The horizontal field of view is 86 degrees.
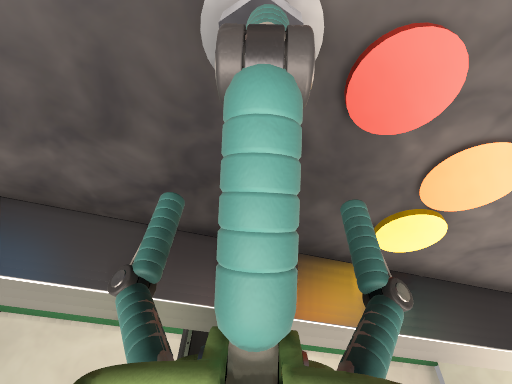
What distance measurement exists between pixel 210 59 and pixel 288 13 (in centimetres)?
4.2

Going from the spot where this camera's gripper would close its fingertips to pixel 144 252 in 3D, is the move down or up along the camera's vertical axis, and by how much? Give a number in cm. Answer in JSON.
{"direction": "down", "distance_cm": 4.2}

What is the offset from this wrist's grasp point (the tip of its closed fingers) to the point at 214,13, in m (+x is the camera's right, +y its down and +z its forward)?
(-0.020, -0.058, -0.022)

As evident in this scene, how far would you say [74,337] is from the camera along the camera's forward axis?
3.024m

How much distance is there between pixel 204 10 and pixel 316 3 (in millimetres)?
45

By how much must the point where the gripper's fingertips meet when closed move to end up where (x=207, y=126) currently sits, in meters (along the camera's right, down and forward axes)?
(-0.031, -0.022, 0.022)

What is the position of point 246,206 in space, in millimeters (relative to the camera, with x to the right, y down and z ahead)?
(-1, 2, 41)

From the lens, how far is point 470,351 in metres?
0.244

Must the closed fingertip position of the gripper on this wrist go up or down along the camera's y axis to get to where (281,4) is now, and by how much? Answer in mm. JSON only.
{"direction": "up", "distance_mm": 54}

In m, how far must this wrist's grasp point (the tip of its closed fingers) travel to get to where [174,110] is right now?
0.058

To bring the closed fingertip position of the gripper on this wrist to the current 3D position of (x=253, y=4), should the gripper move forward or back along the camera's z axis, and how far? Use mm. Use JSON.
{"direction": "back", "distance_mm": 36}

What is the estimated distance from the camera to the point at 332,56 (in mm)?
123

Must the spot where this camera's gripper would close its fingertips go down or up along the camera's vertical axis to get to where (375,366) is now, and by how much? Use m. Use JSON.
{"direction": "down", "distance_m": 0.070}

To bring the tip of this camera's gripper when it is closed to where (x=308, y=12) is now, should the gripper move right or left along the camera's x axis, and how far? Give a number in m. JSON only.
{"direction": "right", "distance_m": 0.017}

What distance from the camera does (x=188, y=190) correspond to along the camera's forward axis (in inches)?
7.62

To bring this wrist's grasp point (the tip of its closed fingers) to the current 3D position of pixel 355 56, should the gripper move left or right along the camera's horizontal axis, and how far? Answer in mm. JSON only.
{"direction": "right", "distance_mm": 41}

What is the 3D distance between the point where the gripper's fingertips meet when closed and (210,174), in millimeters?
60

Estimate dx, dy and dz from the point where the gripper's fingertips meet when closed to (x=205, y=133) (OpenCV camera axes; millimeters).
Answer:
(-33, -19, 25)

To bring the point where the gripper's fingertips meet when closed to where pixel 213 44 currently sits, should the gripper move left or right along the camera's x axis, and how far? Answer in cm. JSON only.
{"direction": "left", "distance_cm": 2.2}
